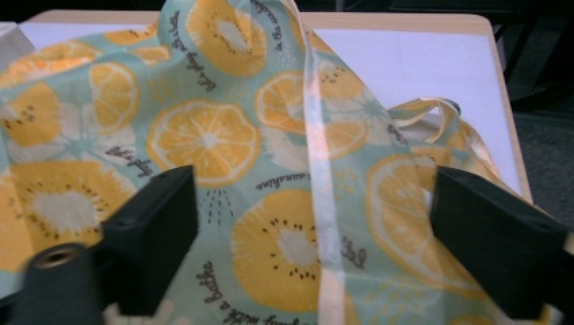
In camera coordinates, the surface at <543, 114> has a depth of 113.1 centimeters.
Subtracting the depth of the surface at <471, 252> from that of the surface at <418, 54> gives 22.6 centimeters.
A straight line from the surface at <543, 114> to the surface at <465, 262> would be 143.4 centimeters long.
The vector from the surface at <418, 54> to the surface at <548, 160> has a length of 104.1 centimeters.
From where the picture was taken, the surface at <548, 160> is about 100.1 centimeters away.
The surface at <423, 260> and the surface at <528, 94> sit about 142.8 centimeters from each other.
